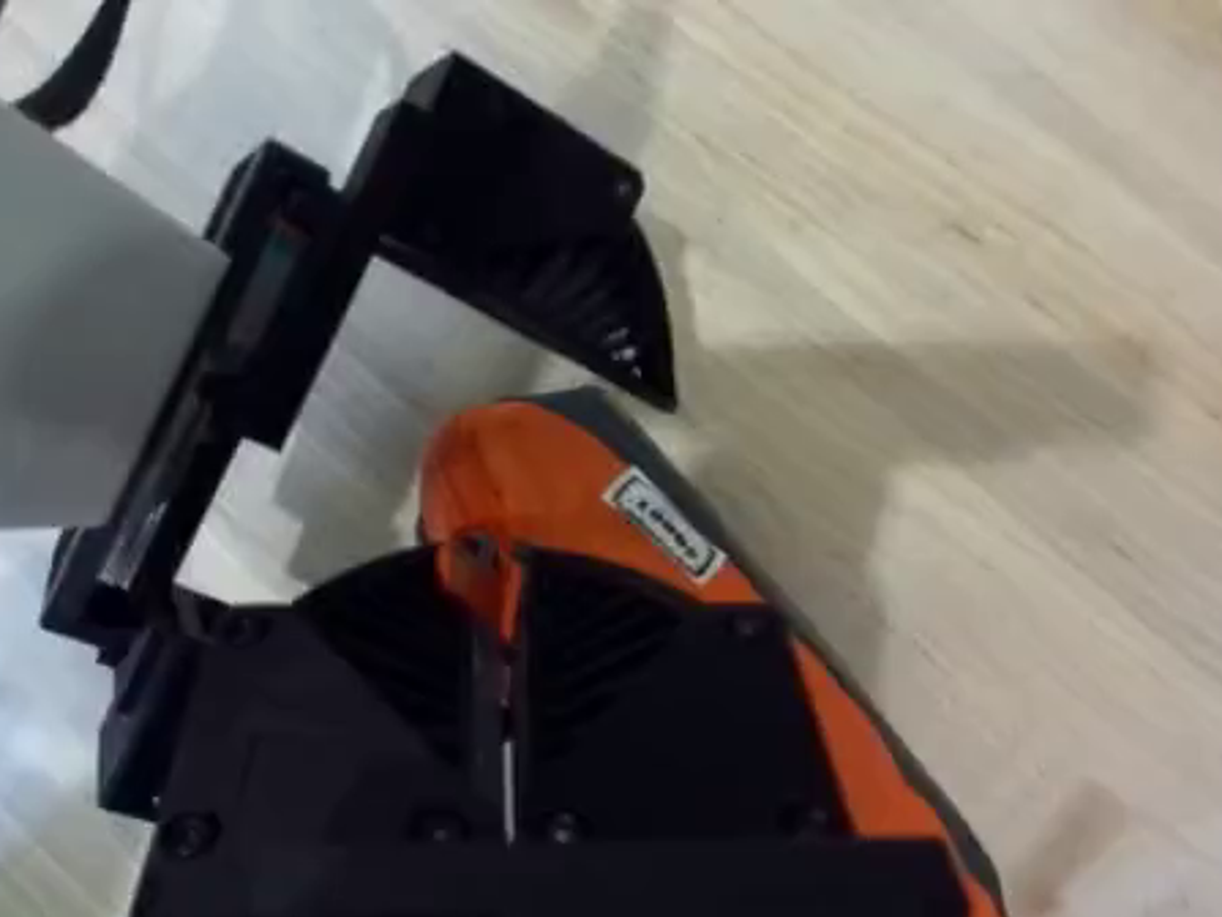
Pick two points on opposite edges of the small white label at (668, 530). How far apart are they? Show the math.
Actual size: about 3.5 cm
Edge pixels: (617, 479), (713, 576)
Size in the image = sqrt((713 - 617)^2 + (576 - 479)^2) = 136 px
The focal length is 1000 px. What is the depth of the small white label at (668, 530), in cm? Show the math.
Distance from the camera = focal length * actual size / size in the image = 1000 * 3.5 / 136 = 25.7 cm
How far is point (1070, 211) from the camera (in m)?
0.297
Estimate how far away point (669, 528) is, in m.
0.261
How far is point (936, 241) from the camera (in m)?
0.306
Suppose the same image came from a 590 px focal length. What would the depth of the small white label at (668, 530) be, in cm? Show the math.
Distance from the camera = focal length * actual size / size in the image = 590 * 3.5 / 136 = 15.2 cm
